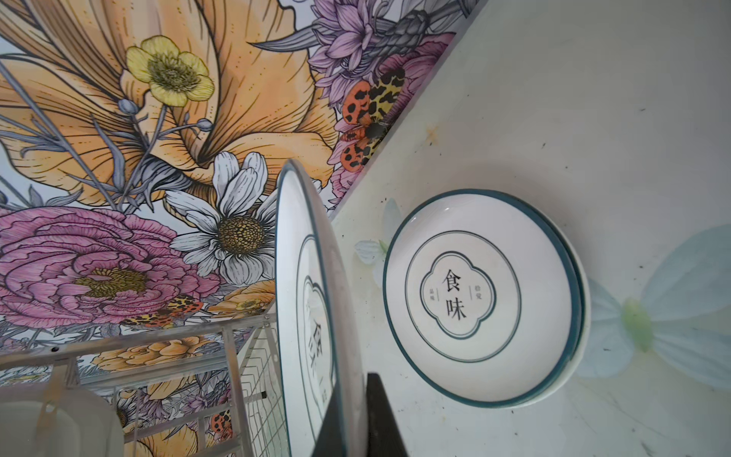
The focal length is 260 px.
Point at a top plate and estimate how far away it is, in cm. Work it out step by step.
Pixel: (483, 286)
Endpoints: (383, 293), (583, 303)
Size in the image = sqrt((583 - 383)^2 + (303 - 293)^2) = 200 px
Real size ≈ 18.1 cm
Depth = focal length * real size / size in the image = 260 * 18.1 / 200 = 23.5 cm
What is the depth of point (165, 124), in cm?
27.5
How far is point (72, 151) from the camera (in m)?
0.266
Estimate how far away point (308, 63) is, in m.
0.278
